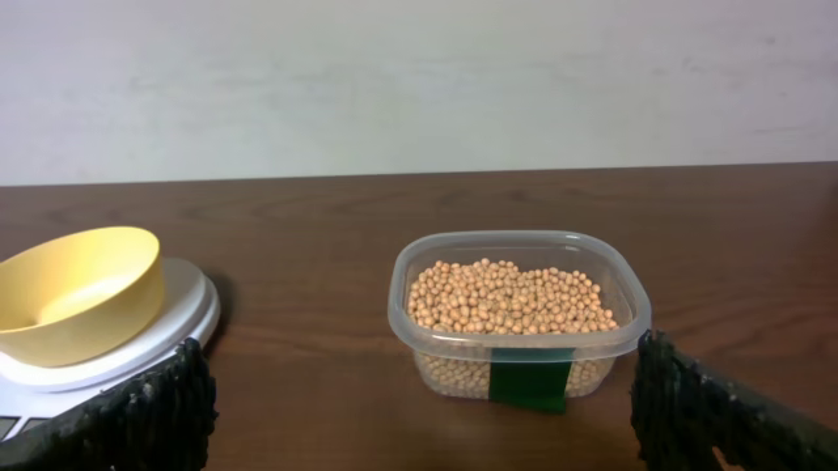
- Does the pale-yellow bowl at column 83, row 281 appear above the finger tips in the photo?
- yes
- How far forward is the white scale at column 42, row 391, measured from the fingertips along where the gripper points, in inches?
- approx. 5.2 in
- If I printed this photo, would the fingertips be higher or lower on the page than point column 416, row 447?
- higher
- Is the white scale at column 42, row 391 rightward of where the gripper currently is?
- no
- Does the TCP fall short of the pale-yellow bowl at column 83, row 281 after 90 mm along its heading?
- yes
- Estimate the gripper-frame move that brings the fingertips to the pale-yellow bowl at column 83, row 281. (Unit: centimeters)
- left 26.6 cm, down 10.3 cm and forward 21.5 cm
